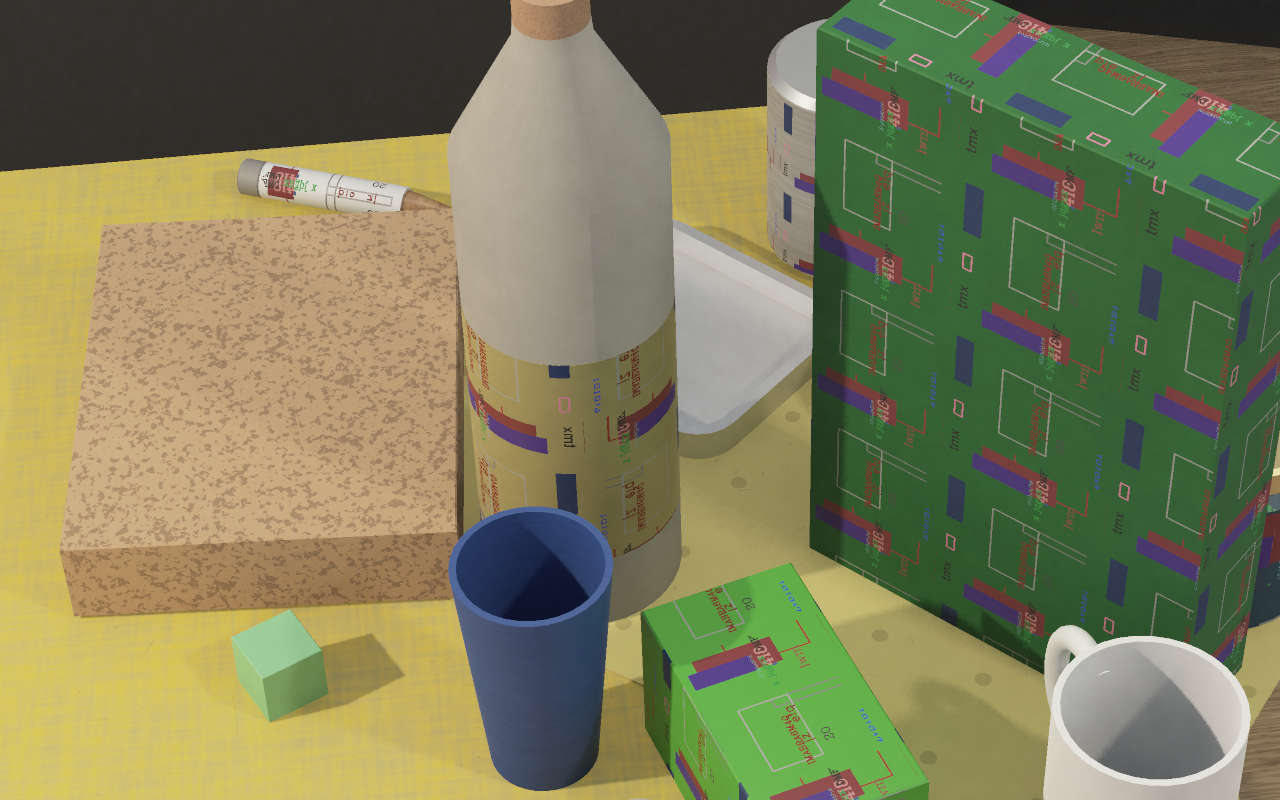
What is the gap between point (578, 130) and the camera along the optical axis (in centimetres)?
117.4

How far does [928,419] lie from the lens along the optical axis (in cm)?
126.5

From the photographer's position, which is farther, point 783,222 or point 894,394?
point 783,222

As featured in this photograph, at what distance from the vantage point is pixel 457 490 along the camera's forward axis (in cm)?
134.7

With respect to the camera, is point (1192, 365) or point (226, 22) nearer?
point (1192, 365)

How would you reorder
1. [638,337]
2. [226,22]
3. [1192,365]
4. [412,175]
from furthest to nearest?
[226,22], [412,175], [638,337], [1192,365]

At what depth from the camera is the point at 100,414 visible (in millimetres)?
1384

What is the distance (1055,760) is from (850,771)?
0.08 meters

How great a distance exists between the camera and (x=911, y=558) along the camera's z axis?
1.33m

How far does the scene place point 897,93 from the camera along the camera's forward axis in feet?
3.82

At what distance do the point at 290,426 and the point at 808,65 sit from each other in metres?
0.30

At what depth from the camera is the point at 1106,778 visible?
1.16 metres

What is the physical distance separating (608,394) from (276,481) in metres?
0.18

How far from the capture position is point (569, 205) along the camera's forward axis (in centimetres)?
118.1

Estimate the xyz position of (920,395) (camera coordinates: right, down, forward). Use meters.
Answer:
(0.114, -0.002, 1.260)

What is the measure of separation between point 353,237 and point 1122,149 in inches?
18.49

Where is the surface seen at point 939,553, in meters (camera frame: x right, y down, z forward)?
(0.127, 0.065, 1.312)
